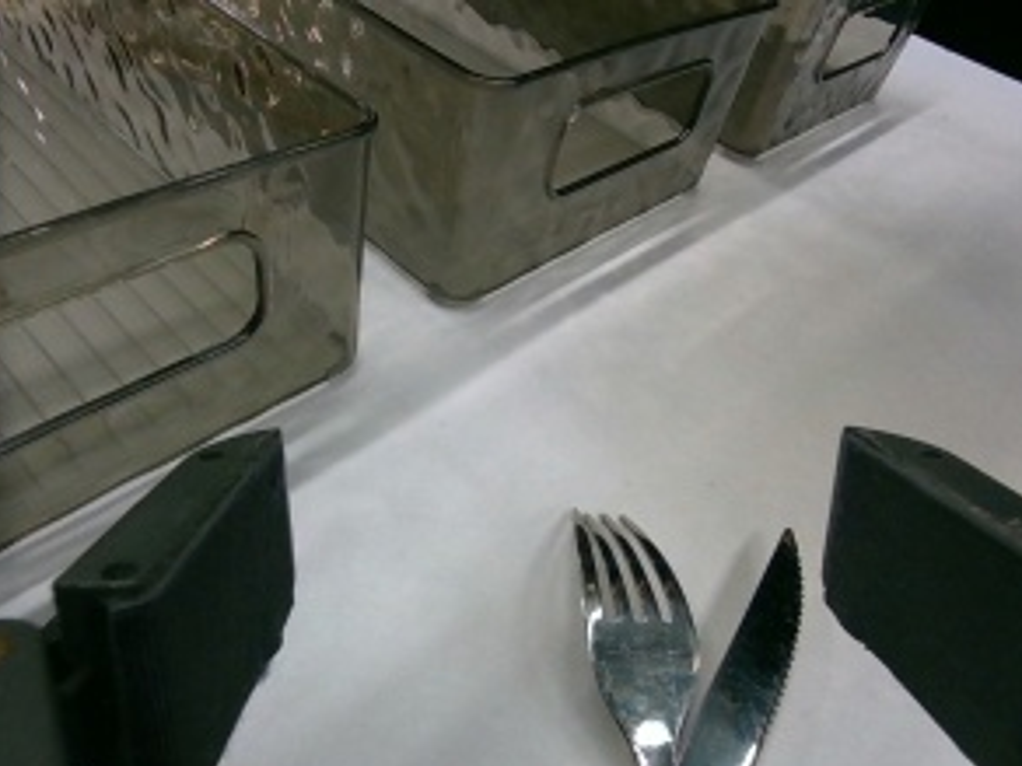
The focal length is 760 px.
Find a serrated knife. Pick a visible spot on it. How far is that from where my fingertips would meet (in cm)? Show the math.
Where the fingertips would meet: at (564, 470), depth ≈ 11.4 cm
Serrated knife: at (729, 690), depth ≈ 16.5 cm
Ahead = object depth - fingertip depth = 16.5 - 11.4 = 5.1 cm
Right of the fingertips ≈ 4.1 cm
Down from the fingertips ≈ 5.2 cm
Distance = √(ahead² + right² + down²) = √(5.1² + 4.1² + 5.2²) = 8.4 cm
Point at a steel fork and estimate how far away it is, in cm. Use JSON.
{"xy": [635, 631], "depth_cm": 16.4}
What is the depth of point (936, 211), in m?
0.353
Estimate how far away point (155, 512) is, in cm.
7.6
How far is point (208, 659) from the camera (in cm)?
7.3
